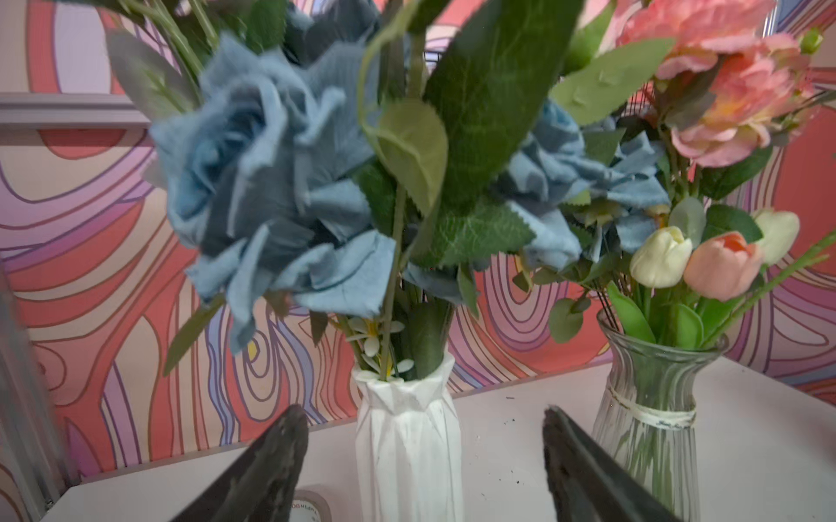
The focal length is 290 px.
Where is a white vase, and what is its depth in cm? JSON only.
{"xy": [407, 443], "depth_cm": 17.6}
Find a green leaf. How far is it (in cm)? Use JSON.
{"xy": [593, 91], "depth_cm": 14.9}
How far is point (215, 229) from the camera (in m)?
0.079
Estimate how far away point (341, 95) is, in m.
0.079
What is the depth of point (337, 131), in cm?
8.4
